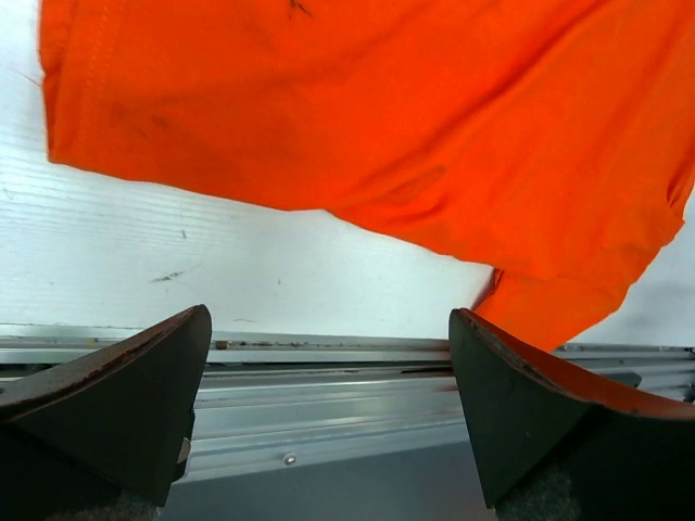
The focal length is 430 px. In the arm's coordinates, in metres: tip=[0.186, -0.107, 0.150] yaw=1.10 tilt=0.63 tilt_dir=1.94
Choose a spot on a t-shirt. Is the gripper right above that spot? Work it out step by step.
T-shirt: at (413, 119)
Spot straight below the gripper: (241, 208)
Gap right in the picture ≈ 0.117 m
Gap up in the picture ≈ 0.048 m
Picture right, in the arm's axes = (cos(yaw), sin(yaw)) = (cos(1.10), sin(1.10)) = (0.454, 0.891)
Picture up, in the arm's axes = (-sin(yaw), cos(yaw)) = (-0.891, 0.454)
Move = gap right · picture right + gap up · picture up = 0.117 · (0.454, 0.891) + 0.048 · (-0.891, 0.454) = (0.010, 0.126) m
New position = tip + move = (0.186, -0.107) + (0.010, 0.126) = (0.196, 0.019) m
Distance to move = √(0.010² + 0.126²) = 0.126 m
Lined up (within 0.02 m)? 0.126 ≥ 0.02, so no
